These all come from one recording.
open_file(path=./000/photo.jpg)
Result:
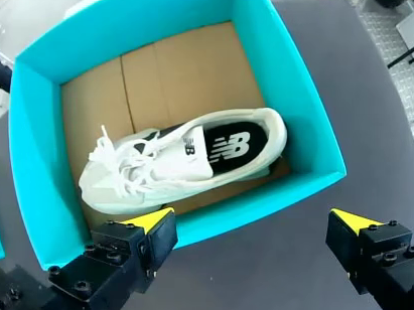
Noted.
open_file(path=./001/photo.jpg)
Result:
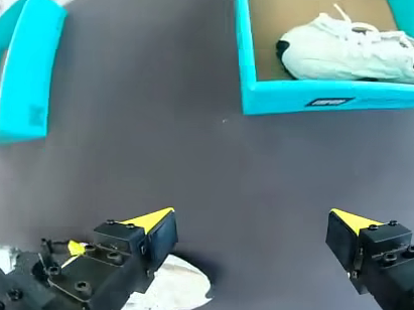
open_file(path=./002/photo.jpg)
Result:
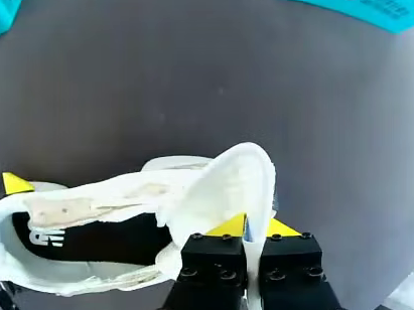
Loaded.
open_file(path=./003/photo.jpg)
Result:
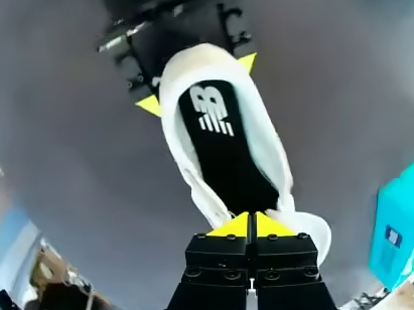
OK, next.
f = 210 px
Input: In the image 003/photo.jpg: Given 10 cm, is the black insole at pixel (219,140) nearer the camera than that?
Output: no
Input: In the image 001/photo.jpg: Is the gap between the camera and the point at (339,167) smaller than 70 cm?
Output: yes
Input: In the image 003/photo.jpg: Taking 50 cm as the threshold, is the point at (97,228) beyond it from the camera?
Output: no
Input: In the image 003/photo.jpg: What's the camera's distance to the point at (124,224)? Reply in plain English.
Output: Roughly 29.1 cm from the viewpoint.
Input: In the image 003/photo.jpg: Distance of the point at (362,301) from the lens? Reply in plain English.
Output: About 126.8 cm.
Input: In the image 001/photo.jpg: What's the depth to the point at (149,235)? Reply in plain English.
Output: Depth: 8.6 cm.
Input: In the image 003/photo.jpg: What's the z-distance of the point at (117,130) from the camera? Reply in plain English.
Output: Somewhere near 24.1 cm.
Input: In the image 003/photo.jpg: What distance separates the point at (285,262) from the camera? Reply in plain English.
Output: Its depth is about 7.5 cm.
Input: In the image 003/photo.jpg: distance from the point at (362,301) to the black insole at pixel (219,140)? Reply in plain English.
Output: Roughly 228.4 cm.
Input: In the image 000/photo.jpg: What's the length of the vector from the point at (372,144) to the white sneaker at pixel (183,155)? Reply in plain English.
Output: My estimate is 33.5 cm.
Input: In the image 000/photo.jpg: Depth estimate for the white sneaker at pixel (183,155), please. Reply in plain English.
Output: Around 21.3 cm.
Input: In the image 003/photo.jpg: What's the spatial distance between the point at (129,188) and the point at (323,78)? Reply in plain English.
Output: Close to 30.2 cm.
